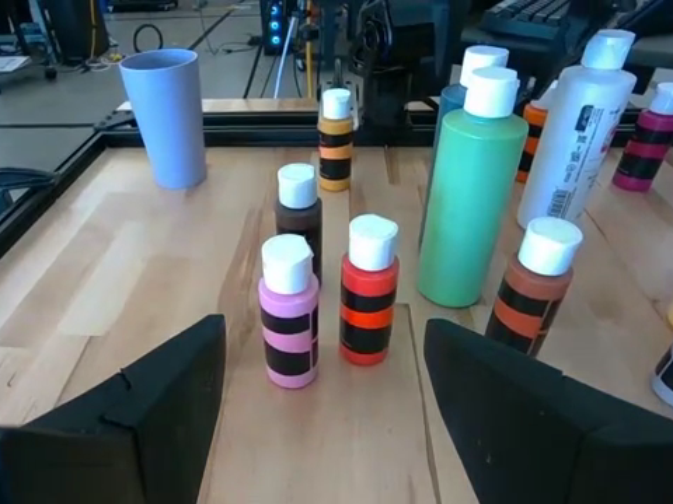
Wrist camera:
Operator: What planar move lines the claw up with the green paint bottle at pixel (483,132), no forward motion?
Robot: Right: 10.1 cm, up: 3.4 cm
Operator: Measure the gap from the fingertips to the white cap at pixel (373,230).
Robot: About 14.8 cm
Operator: How far in the gripper's pointing direction does the green paint bottle lie beyond the fingertips?
Robot: About 17.0 cm
